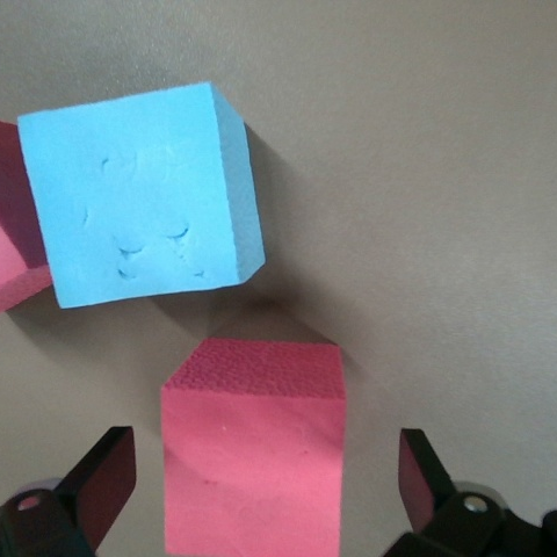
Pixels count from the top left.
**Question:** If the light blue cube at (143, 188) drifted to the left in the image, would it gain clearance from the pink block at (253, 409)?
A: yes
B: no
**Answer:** A

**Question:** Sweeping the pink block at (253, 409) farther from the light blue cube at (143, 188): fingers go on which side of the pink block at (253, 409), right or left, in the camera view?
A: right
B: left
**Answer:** B

